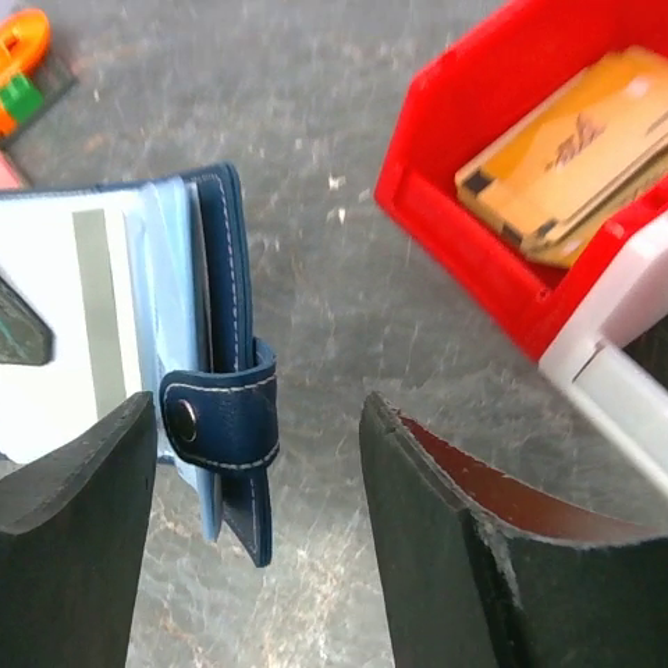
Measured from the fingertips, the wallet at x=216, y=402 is 1.1 cm away.
